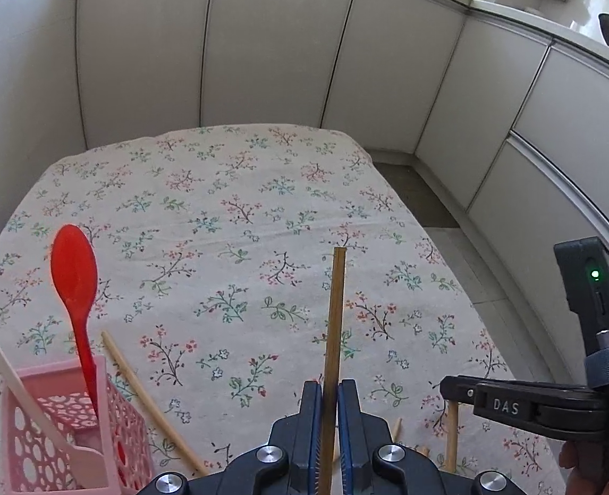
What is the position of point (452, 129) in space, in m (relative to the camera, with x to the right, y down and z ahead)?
(0.500, -0.434, 1.016)

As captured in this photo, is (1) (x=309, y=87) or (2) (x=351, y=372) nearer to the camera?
(2) (x=351, y=372)

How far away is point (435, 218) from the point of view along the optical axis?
1080 mm

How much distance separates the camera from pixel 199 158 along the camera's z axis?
0.498 m

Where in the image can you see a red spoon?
[76,283]

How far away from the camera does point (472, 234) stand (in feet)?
3.268

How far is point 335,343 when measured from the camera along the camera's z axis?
0.127 metres

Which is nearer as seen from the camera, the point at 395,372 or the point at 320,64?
the point at 395,372

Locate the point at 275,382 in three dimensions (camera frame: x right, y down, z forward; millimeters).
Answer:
(-26, 112, 257)

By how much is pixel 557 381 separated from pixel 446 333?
65.3cm

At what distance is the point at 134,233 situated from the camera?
14.39 inches

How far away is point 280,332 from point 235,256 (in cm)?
11.2

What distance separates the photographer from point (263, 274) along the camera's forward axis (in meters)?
0.346

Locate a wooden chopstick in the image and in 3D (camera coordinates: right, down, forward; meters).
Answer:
(336, 316), at (0.013, 0.028, 0.134)

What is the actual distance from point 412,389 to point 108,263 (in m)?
0.349

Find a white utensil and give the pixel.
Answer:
[15, 385]

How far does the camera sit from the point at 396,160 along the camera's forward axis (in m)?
1.268

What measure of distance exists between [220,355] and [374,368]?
14.1cm

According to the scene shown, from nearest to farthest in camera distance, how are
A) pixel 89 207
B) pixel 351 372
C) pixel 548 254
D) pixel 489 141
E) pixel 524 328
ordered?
pixel 351 372
pixel 89 207
pixel 548 254
pixel 524 328
pixel 489 141

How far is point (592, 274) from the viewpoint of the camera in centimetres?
11.5

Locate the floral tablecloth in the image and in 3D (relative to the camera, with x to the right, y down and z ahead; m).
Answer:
(234, 229), at (-0.085, -0.023, 0.395)

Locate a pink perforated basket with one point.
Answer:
(63, 443)
